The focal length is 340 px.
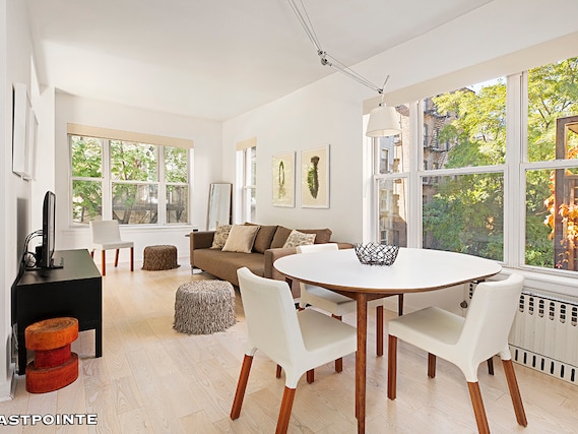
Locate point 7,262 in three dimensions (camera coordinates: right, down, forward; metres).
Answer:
(-1.59, 0.26, 1.97)

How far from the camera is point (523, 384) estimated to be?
6.56ft

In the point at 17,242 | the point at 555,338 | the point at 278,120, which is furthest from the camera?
the point at 278,120

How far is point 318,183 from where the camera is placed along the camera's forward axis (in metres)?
4.28

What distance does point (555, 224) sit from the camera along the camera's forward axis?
2344 mm

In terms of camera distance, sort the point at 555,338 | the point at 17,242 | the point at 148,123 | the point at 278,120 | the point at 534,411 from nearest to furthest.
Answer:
the point at 534,411 → the point at 555,338 → the point at 17,242 → the point at 278,120 → the point at 148,123

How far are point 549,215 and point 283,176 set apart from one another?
3290 mm

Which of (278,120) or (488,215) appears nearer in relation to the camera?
(488,215)

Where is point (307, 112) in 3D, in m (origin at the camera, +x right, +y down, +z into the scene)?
(0.25, -1.39, 4.47)

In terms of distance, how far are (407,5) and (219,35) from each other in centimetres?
169

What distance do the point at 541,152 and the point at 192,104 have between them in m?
4.83

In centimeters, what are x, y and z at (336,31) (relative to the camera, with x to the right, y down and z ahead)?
(43, -168, 304)

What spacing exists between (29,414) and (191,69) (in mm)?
3602

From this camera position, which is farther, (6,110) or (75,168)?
(75,168)

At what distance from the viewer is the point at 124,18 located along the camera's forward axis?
2971 millimetres

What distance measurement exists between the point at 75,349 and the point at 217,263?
1827 millimetres

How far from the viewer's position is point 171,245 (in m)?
5.80

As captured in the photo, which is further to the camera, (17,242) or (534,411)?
(17,242)

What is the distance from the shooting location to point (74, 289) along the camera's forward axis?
235 centimetres

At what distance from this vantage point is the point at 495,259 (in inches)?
105

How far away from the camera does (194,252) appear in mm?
4840

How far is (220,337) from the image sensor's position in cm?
273

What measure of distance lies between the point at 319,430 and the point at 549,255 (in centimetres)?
204
